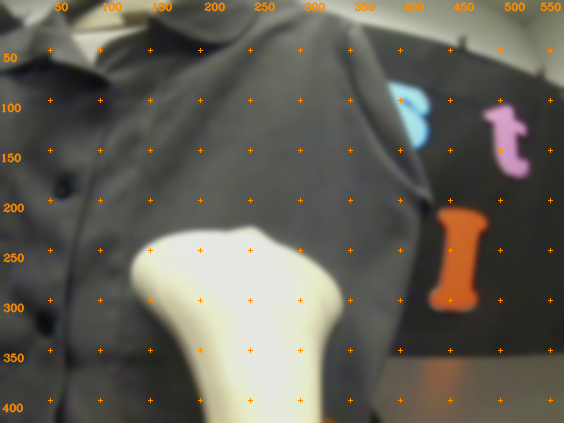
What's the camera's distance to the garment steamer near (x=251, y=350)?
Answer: Depth: 11.4 cm.
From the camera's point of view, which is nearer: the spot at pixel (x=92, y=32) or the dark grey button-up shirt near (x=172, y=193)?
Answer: Going with the dark grey button-up shirt near (x=172, y=193).
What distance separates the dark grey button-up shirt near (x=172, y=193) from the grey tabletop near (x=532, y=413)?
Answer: Close to 35.9 cm.
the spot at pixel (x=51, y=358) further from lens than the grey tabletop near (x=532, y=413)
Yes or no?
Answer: no
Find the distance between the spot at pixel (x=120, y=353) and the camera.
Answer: I'd say 18.8 cm.
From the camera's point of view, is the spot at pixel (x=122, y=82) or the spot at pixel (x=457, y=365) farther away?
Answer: Looks like the spot at pixel (x=457, y=365).
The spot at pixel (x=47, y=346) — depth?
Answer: I'd say 17.9 cm.
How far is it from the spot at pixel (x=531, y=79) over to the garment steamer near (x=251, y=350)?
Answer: About 162.7 cm, straight-line.
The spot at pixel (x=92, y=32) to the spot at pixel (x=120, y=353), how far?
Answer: Approximately 32.7 cm.
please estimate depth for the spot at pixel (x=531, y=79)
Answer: Close to 116.6 cm.
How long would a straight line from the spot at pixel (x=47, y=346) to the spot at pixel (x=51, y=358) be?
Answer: Just about 0.8 cm.
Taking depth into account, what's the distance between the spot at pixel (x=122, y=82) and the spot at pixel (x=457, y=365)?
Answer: roughly 49.0 cm
